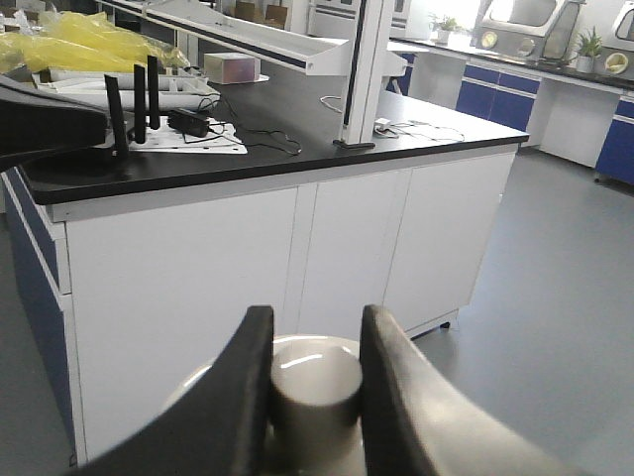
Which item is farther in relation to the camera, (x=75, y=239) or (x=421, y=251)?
(x=421, y=251)

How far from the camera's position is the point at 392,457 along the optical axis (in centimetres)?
8.0

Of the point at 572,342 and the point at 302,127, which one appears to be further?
the point at 572,342

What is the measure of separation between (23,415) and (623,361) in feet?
6.75

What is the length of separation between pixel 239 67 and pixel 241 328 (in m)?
1.87

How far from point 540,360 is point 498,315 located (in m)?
0.28

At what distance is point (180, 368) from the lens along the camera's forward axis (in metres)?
1.19

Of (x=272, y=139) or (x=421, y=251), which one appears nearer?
(x=272, y=139)

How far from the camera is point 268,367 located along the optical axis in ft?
0.34

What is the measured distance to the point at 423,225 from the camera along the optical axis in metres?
1.55

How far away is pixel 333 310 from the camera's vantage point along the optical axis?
57.48 inches

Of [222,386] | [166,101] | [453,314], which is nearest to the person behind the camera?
[222,386]

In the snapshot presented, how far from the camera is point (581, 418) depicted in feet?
5.25

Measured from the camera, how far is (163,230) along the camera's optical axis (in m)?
1.01

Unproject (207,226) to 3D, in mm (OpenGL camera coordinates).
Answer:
(-236, -9, -1065)

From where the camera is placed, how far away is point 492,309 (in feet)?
6.96

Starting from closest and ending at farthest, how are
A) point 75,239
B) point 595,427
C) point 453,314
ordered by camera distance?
point 75,239, point 595,427, point 453,314

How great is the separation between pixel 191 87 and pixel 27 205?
1.926 ft

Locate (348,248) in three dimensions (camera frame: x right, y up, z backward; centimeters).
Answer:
(9.0, -7.4, -137.9)

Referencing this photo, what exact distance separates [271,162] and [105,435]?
2.424ft

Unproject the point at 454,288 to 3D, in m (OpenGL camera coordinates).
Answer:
(0.518, -0.247, -1.844)

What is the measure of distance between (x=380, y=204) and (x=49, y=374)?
1.04 metres

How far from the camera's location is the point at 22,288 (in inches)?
64.72
